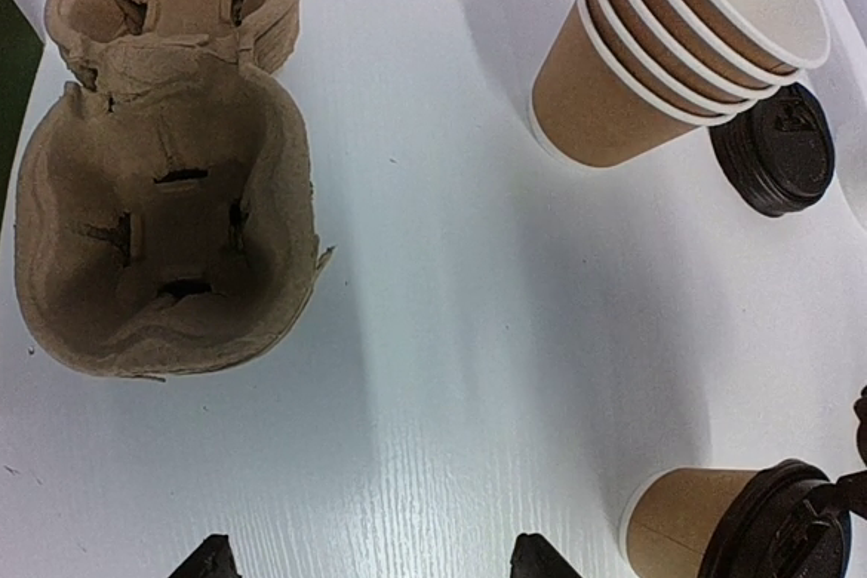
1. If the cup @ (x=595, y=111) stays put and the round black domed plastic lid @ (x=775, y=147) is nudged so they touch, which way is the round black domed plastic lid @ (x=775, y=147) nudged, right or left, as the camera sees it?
left
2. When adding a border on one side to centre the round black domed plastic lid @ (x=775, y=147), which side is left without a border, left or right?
left
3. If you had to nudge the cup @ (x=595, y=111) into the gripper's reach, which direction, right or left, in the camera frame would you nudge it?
left
